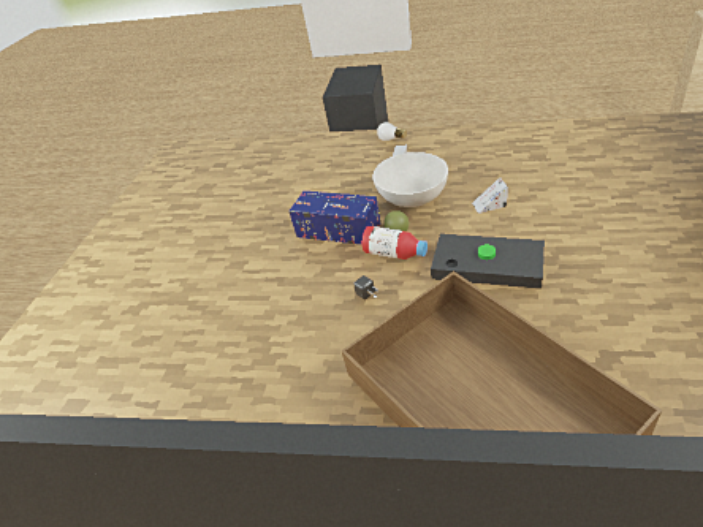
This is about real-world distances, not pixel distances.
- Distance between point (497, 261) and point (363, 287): 25.8 cm
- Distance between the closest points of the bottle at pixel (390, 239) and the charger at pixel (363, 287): 7.5 cm
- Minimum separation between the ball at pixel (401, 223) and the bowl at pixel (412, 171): 3.1 cm
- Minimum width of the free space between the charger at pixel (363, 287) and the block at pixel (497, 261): 10.8 cm
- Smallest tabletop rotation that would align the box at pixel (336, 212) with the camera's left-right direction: 20°
